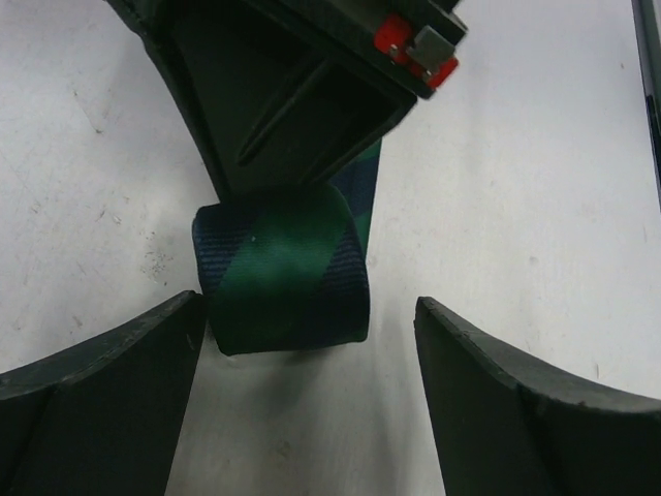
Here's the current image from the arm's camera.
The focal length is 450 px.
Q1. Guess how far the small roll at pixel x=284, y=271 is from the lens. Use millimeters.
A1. Looks like 114mm.

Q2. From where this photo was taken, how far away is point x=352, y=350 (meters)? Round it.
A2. Depth: 0.17m.

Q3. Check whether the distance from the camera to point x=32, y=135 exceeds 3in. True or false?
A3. True

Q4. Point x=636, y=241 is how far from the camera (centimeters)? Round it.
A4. About 25cm from the camera.

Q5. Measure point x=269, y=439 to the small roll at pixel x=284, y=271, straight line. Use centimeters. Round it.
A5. Approximately 6cm.

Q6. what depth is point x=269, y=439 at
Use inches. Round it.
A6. Close to 6in.

